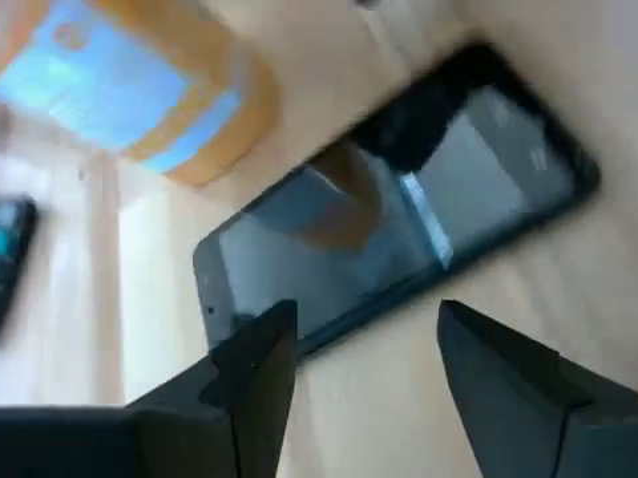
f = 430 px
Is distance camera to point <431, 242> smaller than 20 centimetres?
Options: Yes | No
Yes
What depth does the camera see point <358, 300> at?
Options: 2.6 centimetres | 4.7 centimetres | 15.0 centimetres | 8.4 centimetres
15.0 centimetres
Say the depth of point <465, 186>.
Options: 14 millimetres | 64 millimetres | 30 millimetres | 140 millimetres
140 millimetres
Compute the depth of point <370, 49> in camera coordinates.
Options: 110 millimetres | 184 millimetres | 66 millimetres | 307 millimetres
184 millimetres
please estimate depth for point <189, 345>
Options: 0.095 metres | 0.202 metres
0.202 metres
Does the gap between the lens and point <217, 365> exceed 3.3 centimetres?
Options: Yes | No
Yes
